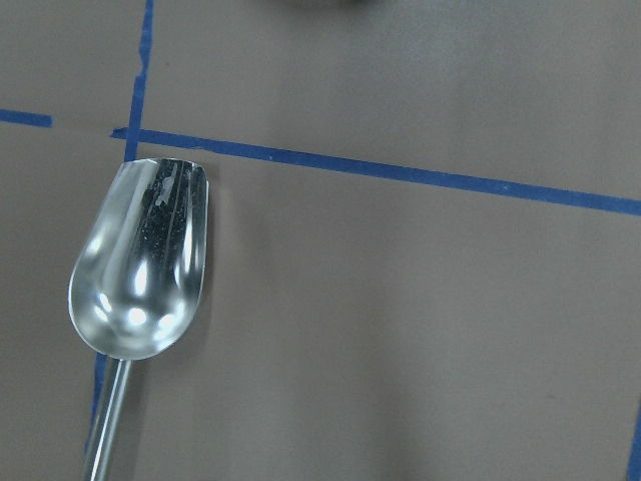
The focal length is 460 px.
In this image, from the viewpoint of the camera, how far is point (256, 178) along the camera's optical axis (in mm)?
352

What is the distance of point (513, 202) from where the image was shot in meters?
0.326

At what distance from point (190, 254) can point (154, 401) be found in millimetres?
126

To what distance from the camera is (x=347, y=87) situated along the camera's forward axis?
0.340m

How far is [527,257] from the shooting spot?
0.326 m

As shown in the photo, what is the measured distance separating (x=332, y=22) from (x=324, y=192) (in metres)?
0.124

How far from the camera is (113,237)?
34.2 centimetres

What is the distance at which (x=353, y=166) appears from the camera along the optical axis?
0.341 meters

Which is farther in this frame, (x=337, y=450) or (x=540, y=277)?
(x=337, y=450)

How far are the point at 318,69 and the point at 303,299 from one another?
0.562ft

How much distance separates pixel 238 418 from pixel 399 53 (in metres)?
0.300

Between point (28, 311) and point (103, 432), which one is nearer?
point (103, 432)

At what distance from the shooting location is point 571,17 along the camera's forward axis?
0.316 meters

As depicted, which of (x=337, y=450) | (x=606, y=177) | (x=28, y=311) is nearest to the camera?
(x=606, y=177)

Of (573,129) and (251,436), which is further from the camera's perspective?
(251,436)

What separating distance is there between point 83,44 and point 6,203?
146 mm

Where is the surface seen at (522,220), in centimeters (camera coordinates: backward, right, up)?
(-32.6, 14.1, 1.3)

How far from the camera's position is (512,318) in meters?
0.329

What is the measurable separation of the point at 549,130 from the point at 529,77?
39mm

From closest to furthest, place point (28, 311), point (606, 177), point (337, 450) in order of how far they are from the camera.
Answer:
1. point (606, 177)
2. point (337, 450)
3. point (28, 311)

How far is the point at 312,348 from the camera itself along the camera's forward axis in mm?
351

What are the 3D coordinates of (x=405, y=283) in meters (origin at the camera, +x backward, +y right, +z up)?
(-0.339, 0.061, -0.032)

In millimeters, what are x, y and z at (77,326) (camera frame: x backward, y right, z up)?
(-332, -175, -62)
